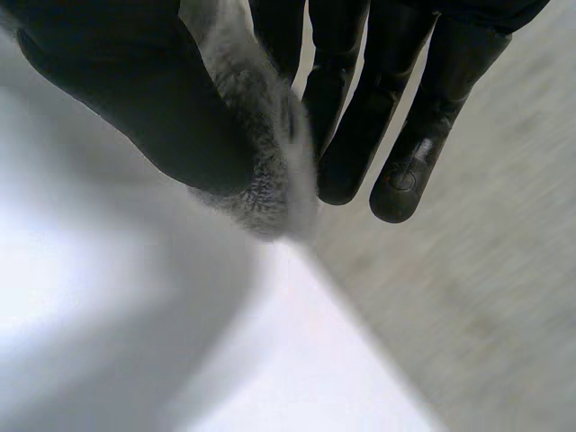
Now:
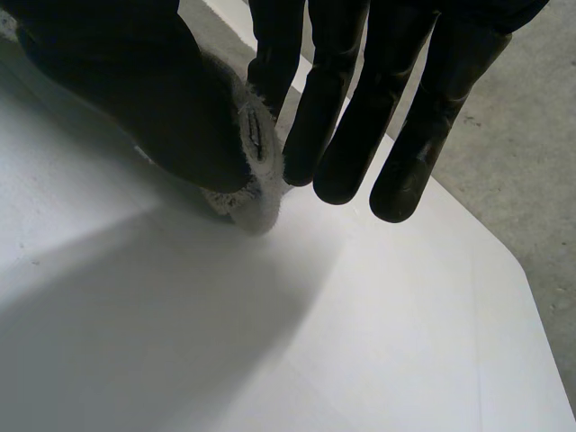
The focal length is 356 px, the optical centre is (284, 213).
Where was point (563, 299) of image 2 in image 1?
out of view
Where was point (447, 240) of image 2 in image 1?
out of view
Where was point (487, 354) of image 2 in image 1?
out of view
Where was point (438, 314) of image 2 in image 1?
out of view
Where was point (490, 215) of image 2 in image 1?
out of view
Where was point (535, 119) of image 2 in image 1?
[536, 373]
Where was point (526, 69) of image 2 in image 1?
[524, 320]
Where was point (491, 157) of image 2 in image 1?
[488, 400]
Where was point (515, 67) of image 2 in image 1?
[513, 314]
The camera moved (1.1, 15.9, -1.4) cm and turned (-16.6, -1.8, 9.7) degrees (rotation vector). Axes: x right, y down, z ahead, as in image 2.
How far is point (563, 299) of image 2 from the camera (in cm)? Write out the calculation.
In image 1: out of view, so can't triangulate
Estimated depth: about 60.8 cm
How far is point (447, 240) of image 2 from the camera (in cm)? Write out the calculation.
In image 1: out of view, so can't triangulate
Estimated depth: about 41.8 cm
